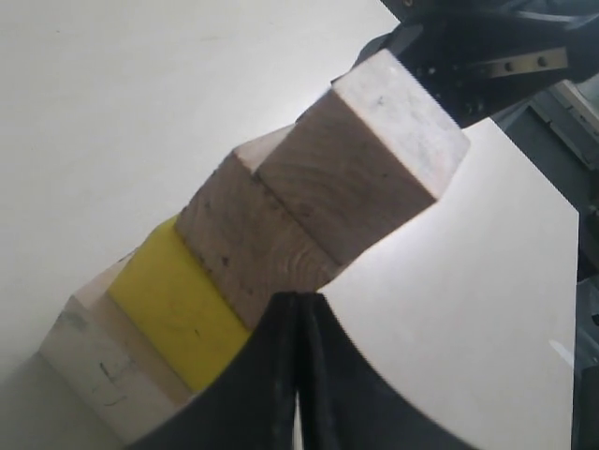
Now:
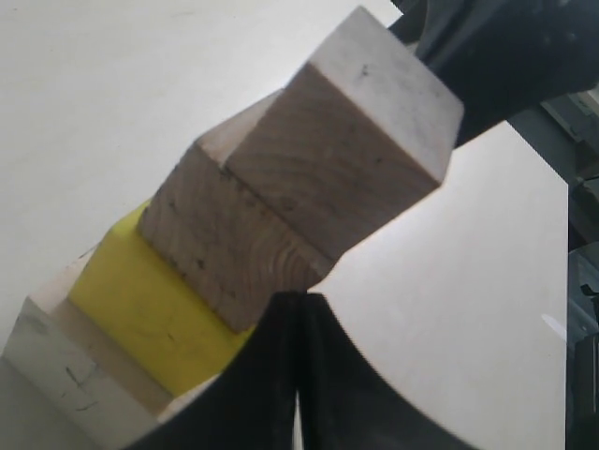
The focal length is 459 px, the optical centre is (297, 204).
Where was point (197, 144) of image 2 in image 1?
[234, 153]
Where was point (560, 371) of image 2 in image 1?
[564, 395]
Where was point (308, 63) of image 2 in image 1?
[331, 89]
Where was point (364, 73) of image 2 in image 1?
[379, 103]
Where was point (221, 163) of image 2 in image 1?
[252, 170]
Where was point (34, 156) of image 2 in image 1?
[69, 164]
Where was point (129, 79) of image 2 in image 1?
[158, 96]
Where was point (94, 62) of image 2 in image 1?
[126, 80]
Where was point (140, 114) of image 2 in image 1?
[167, 129]
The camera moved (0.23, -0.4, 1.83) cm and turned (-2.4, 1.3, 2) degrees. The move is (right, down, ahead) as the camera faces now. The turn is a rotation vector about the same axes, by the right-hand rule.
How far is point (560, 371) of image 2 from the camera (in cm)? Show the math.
In image 1: (564, 395)
Lens distortion: small
Without the rotation = (564, 395) rotated by (2.4, -1.3, -2) degrees = (552, 362)
Disparity in y = 362 - 371 = -9 px, too small to triangulate
Estimated depth ≈ 50.8 cm
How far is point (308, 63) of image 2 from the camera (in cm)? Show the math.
In image 1: (331, 89)
Lens distortion: small
Without the rotation = (331, 89) rotated by (2.4, -1.3, -2) degrees = (316, 68)
Disparity in x = 316 - 308 = 8 px, too small to triangulate
Estimated depth ≈ 9.0 cm
